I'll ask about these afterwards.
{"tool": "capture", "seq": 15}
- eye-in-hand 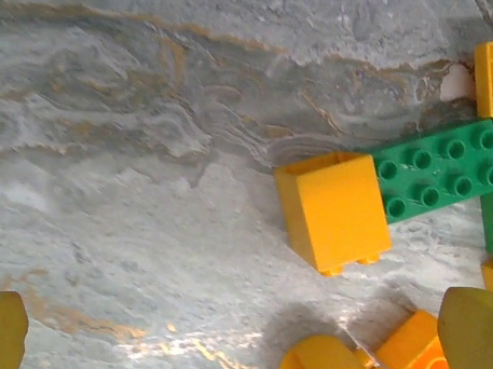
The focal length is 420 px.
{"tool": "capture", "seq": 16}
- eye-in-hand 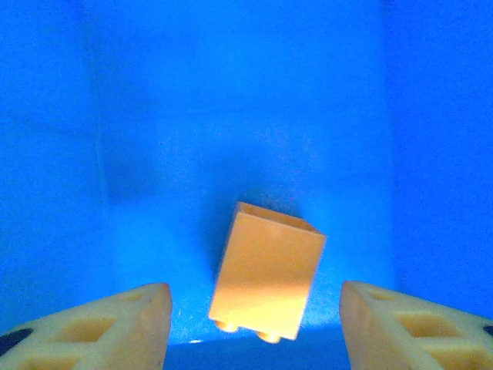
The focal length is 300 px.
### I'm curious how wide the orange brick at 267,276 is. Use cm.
approx. 3.2 cm

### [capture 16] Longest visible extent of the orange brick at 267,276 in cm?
approx. 4.6 cm

